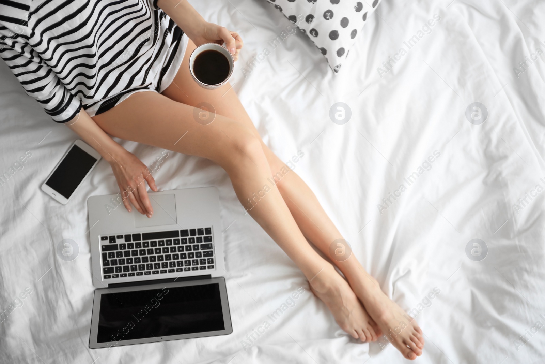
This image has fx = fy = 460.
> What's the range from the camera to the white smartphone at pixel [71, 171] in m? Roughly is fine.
1.11 m
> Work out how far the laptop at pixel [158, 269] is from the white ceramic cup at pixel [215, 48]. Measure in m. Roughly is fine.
0.52 m
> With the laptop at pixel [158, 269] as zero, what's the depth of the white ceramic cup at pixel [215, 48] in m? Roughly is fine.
-0.16 m
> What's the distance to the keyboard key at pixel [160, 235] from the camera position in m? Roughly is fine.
1.07 m
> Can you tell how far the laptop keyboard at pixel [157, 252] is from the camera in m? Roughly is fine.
1.07 m
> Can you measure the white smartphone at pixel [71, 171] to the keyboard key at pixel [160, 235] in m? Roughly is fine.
0.27 m
